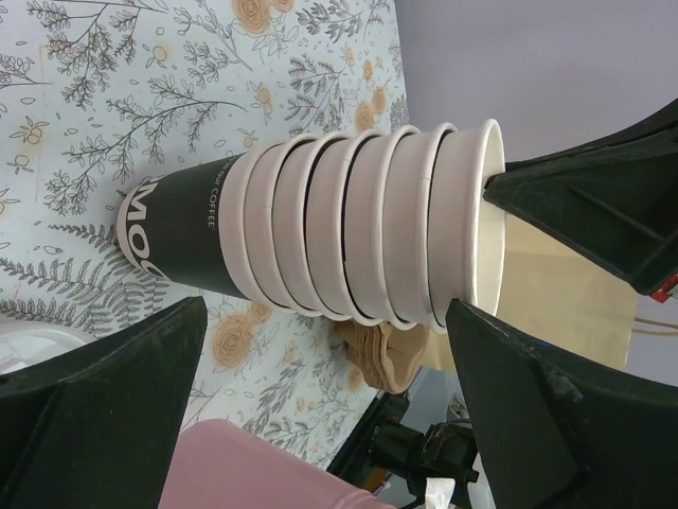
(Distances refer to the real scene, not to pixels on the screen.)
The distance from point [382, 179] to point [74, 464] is 12.5 centimeters.
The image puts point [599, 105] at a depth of 47.2 centimeters.
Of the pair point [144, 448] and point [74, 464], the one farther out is point [144, 448].
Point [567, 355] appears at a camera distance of 9.2 centimeters.
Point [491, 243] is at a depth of 20.5 centimeters.
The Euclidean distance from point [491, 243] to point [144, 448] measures 17.1 centimeters.
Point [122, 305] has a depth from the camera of 26.2 centimeters.
